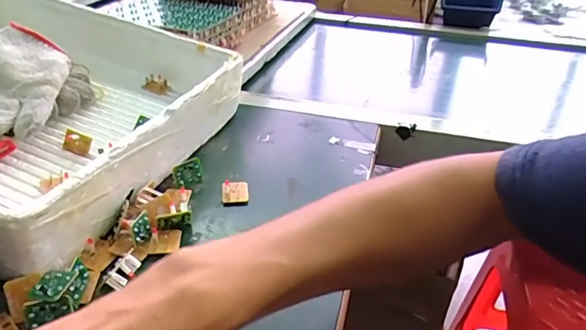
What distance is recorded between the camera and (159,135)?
42.5cm

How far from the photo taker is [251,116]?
0.590 metres

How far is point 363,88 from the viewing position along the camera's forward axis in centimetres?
115.8

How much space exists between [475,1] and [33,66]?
0.821 meters

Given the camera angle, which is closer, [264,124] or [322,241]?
[322,241]

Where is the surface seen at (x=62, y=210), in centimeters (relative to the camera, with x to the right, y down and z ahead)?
(-16.2, 3.2, 33.3)

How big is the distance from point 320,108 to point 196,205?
0.818 feet

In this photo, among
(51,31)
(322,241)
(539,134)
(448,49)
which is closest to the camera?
(322,241)

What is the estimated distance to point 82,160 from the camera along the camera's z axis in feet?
1.486

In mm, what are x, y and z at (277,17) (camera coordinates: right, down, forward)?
(-29, -273, 877)

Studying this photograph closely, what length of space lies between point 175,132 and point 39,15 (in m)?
0.290

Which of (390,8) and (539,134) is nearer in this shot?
(539,134)

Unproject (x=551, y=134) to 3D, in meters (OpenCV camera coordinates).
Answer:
(0.795, -0.094, 1.459)

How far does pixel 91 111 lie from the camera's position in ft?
1.693

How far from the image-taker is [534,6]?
1.165 meters

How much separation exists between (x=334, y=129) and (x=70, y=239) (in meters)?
0.317

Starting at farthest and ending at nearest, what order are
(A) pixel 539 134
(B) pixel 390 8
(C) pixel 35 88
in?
(B) pixel 390 8
(A) pixel 539 134
(C) pixel 35 88

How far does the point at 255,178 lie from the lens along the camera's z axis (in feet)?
1.730

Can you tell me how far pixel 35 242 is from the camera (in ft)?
1.052

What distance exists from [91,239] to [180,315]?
0.622ft

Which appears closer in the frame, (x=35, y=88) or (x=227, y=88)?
(x=35, y=88)

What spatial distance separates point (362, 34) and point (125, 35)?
552 mm

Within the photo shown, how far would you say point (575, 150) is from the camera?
0.919 feet
